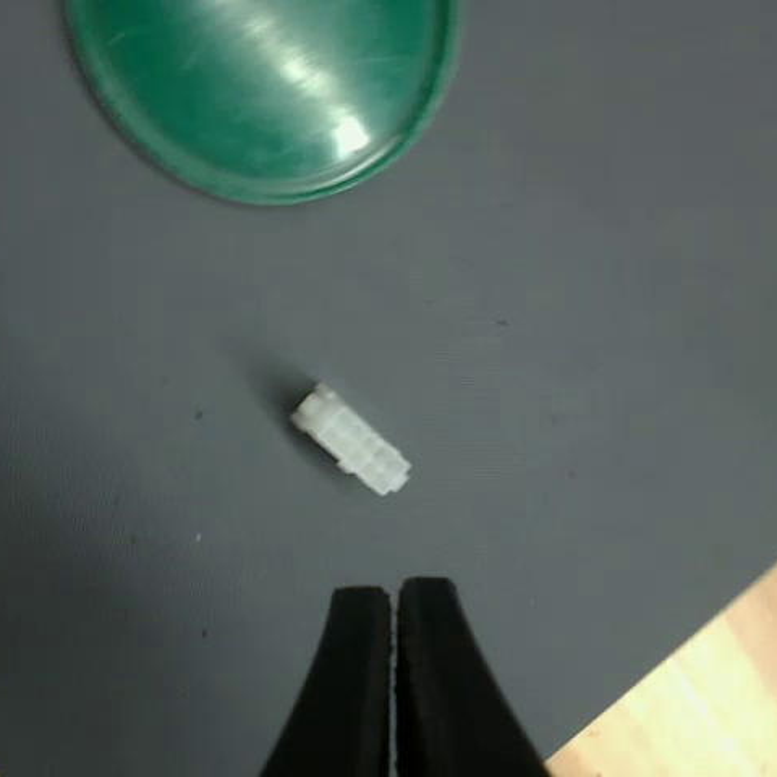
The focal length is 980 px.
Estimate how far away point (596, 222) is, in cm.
24.9
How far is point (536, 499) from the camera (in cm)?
25.6
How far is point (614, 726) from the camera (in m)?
0.280
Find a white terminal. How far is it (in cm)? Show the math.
Location: (365, 454)
Opposite edges: (305, 400), (400, 488)
Size in pixels = √((400 − 305)² + (488 − 400)²) = 129 px
Real size ≈ 3.4 cm
Distance from the camera = focal length × real size ÷ size in pixels = 980 × 3.4 ÷ 129 = 25.8 cm
